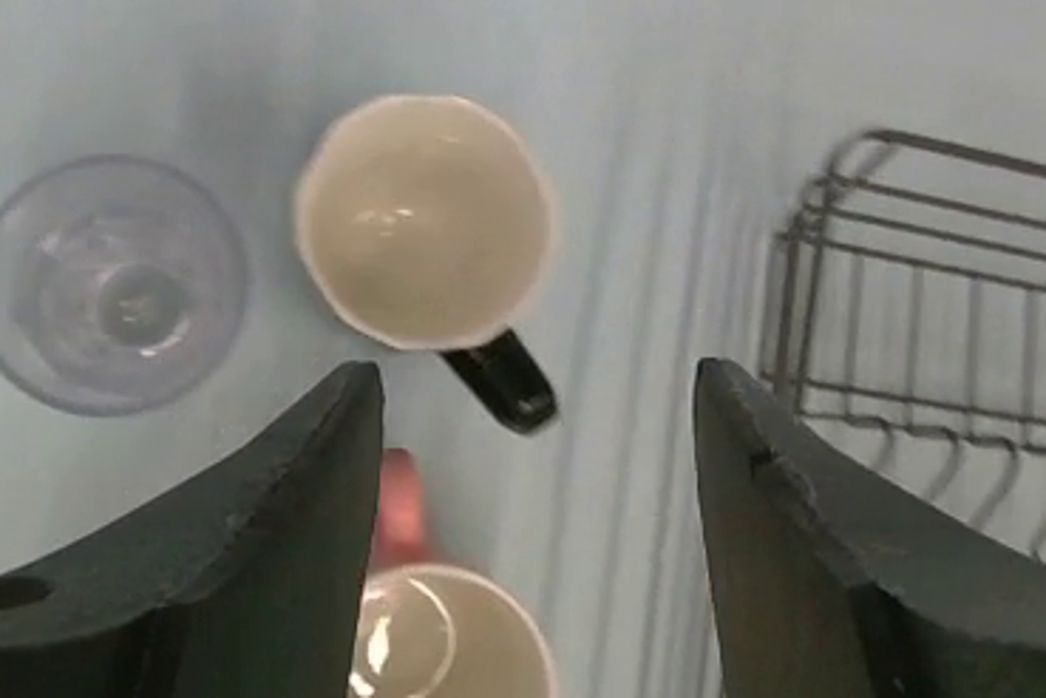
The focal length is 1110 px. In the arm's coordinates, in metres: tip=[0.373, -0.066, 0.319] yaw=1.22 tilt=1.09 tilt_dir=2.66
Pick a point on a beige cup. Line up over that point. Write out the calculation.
Beige cup: at (454, 676)
Spot straight below the gripper: (361, 441)
Gap right in the image ≈ 0.033 m
Gap up in the image ≈ -0.085 m
Image right, in the arm's axes = (cos(yaw), sin(yaw)) = (cos(1.22), sin(1.22)) = (0.344, 0.939)
Image up, in the arm's axes = (-sin(yaw), cos(yaw)) = (-0.939, 0.344)
Move = gap right × image right + gap up × image up = 0.033 × (0.344, 0.939) + (-0.085) × (-0.939, 0.344) = (0.091, 0.002) m
Goal = tip + move = (0.373, -0.066) + (0.091, 0.002) = (0.464, -0.064) m
Length of the move = √(0.091² + 0.002²) = 0.091 m
Lined up already (within 0.02 m)? 0.091 ≥ 0.02, so no
